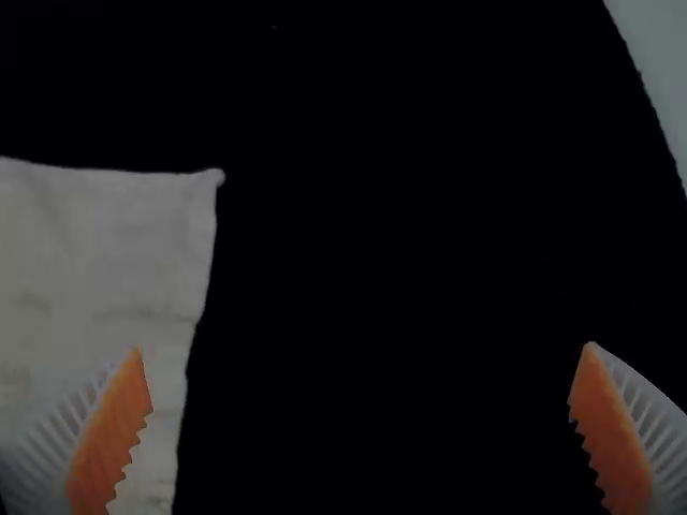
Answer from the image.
**Question:** What's the camera's distance to the spot at <63, 234>? I need it in metres. A rough figure will do.
**Answer:** approx. 0.30m

**Question:** From the camera, how far is the spot at <113, 212>? I need it in metres. A rough figure will do.
**Answer:** approx. 0.31m

**Question:** How far off is the spot at <148, 206> from whoever took this picture? I need it in metres. A rough figure will do.
**Answer:** approx. 0.31m

**Question:** What's the camera's distance to the spot at <38, 342>? I need it in metres. A rough figure will do.
**Answer:** approx. 0.27m

**Question:** Is it the case that the spot at <123, 203> lies farther from the camera than the spot at <159, 464>? (Y/N)
**Answer:** Y

**Question:** How far does the spot at <82, 240> lie from the point of view of this shot? I need it in metres. A rough figure will do.
**Answer:** approx. 0.30m

